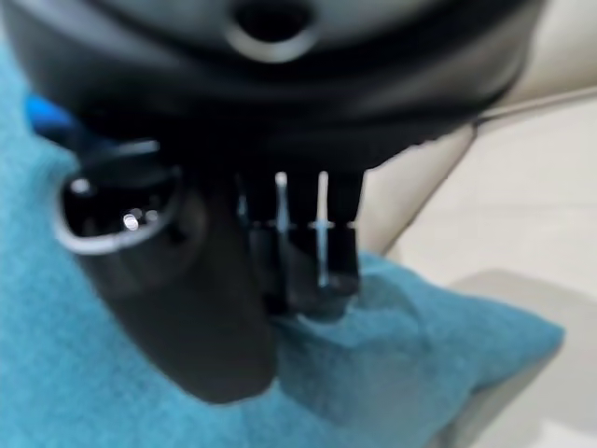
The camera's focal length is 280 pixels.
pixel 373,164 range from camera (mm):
72
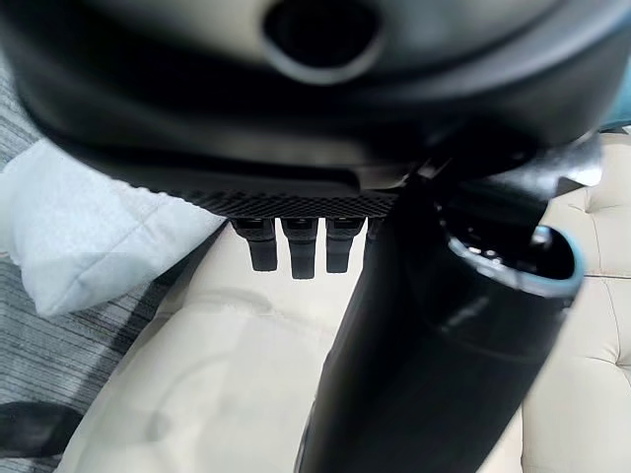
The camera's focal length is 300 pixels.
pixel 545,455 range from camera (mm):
490
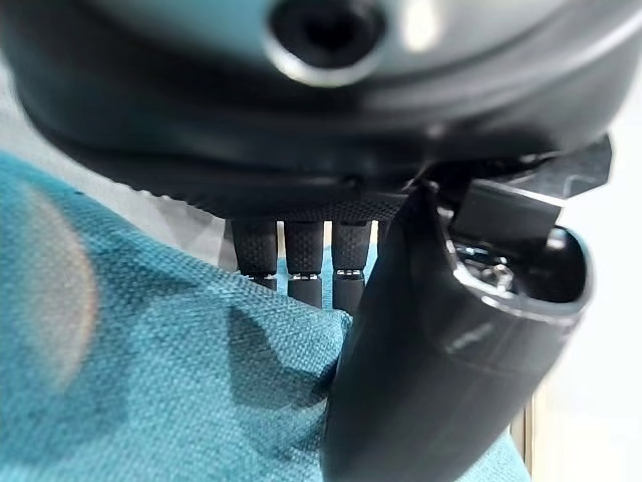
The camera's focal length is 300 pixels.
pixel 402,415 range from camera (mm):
67
